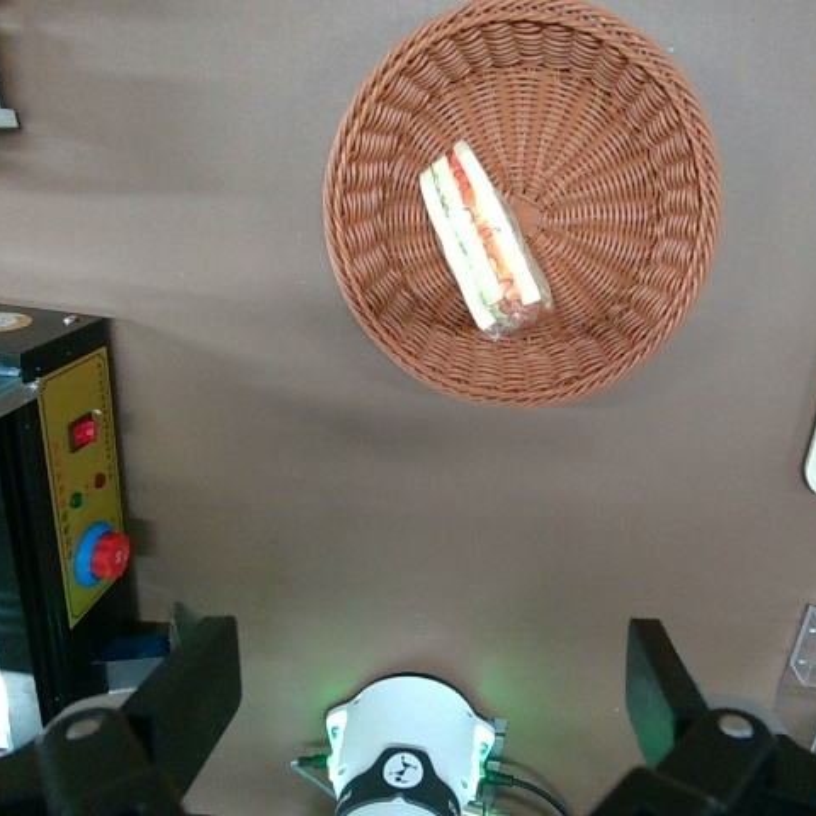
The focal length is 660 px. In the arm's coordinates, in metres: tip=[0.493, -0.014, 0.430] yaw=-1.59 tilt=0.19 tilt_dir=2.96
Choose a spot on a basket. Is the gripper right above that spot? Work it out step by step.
Basket: at (587, 128)
Where the gripper would land: (484, 306)
Gap right in the image ~ 0.080 m
Gap up in the image ~ 0.140 m
Image right, in the arm's axes = (cos(yaw), sin(yaw)) = (cos(-1.59), sin(-1.59)) = (-0.019, -1.000)
Image up, in the arm's axes = (-sin(yaw), cos(yaw)) = (1.000, -0.019)
Move = gap right * image right + gap up * image up = 0.080 * (-0.019, -1.000) + 0.140 * (1.000, -0.019) = (0.138, -0.083) m
Goal = tip + move = (0.493, -0.014) + (0.138, -0.083) = (0.631, -0.097) m
Distance to move = sqrt(0.138**2 + (-0.083)**2) = 0.161 m
Lined up (within 0.02 m)? 0.161 >= 0.02, so no
